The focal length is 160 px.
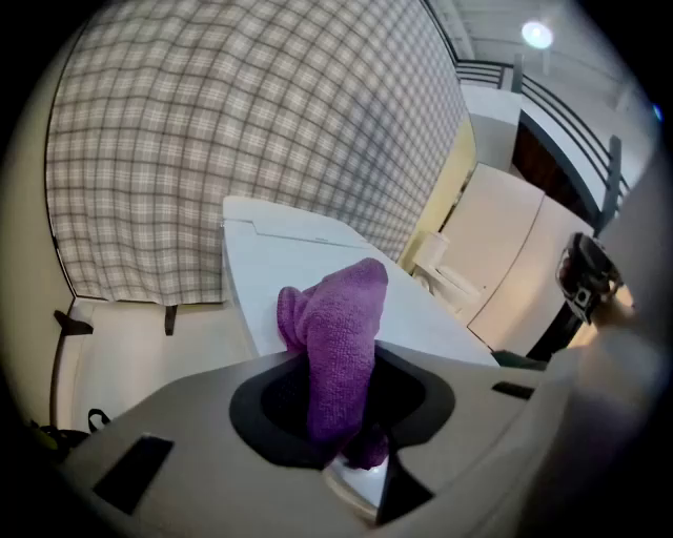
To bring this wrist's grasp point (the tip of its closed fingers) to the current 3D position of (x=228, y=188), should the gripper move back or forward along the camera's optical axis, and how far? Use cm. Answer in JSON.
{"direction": "forward", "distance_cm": 26.7}

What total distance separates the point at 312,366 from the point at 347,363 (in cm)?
2.2

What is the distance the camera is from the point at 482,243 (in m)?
1.448

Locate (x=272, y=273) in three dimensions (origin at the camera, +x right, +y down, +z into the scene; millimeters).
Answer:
(-76, 6, 174)

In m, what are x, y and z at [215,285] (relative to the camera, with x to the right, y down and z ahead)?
(-0.471, 0.065, 0.511)

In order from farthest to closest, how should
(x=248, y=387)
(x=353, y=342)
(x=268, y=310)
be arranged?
(x=268, y=310) > (x=353, y=342) > (x=248, y=387)

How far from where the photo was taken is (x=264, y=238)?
0.758 feet

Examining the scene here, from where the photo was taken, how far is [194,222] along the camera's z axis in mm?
362

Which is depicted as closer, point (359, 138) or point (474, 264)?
point (359, 138)

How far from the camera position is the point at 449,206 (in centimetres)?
153.5

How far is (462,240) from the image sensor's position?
1593mm

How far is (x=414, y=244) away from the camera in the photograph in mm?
1429

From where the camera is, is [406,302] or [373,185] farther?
[373,185]

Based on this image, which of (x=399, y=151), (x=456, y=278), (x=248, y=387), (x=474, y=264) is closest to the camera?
(x=248, y=387)

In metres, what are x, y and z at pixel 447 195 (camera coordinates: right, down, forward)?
(1.092, -0.732, 1.338)

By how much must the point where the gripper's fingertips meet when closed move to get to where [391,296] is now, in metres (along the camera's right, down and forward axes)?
(0.081, -0.005, 0.149)

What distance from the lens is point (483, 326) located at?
4.265ft

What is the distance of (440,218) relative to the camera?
1.520 metres

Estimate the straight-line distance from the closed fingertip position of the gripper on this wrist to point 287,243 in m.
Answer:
0.193

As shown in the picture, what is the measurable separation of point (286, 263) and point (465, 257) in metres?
2.065

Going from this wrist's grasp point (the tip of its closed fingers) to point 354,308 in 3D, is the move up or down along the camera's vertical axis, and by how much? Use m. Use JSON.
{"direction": "up", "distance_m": 0.028}

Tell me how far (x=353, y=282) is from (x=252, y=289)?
0.329 feet

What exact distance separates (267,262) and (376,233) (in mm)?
866

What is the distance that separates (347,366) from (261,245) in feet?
0.633

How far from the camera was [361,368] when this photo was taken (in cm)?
8.4

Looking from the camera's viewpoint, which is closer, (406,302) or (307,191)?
(406,302)

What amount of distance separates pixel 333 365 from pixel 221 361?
22.73 inches
